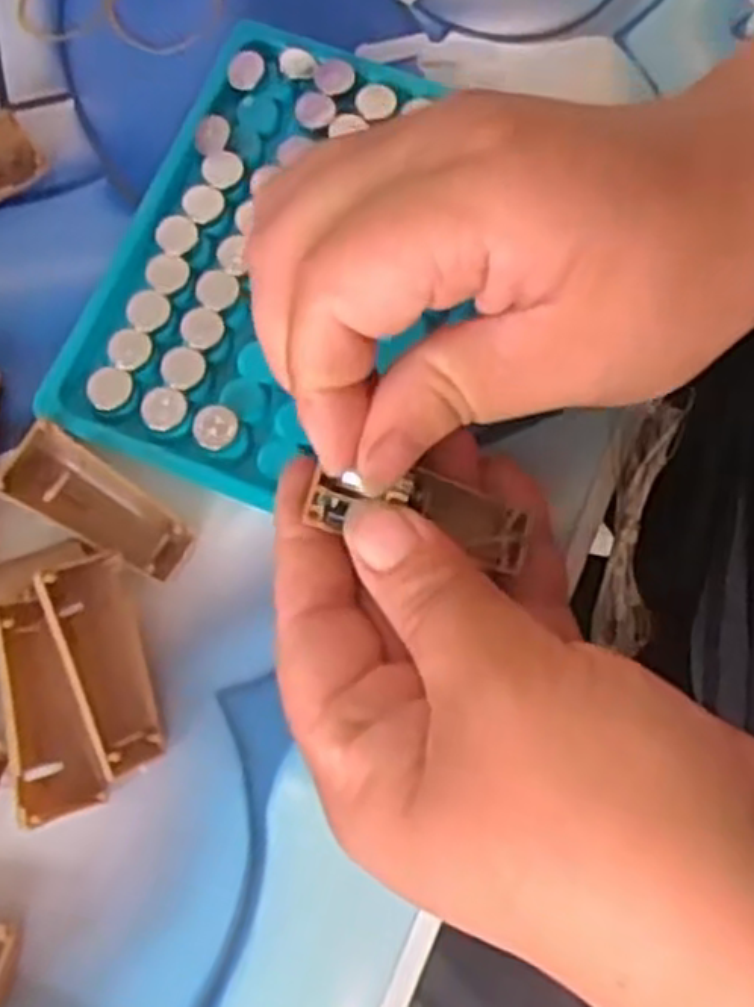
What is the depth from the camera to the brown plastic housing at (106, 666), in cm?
24.8
